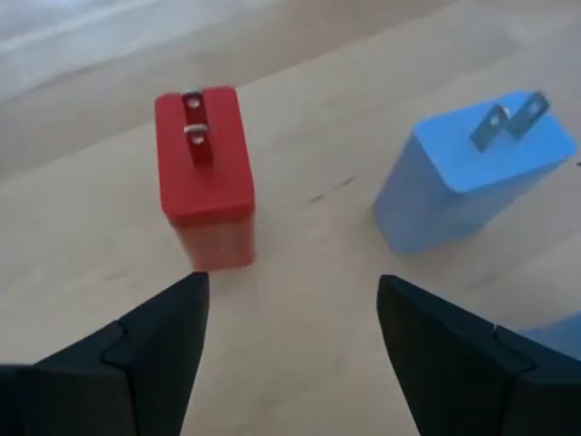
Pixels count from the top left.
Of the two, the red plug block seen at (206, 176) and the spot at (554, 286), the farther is the spot at (554, 286).
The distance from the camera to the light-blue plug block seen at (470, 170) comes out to 0.124m.
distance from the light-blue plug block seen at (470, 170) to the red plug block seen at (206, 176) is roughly 0.080m
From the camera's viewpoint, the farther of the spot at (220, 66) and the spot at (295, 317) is the spot at (220, 66).
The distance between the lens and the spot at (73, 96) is 0.194m.
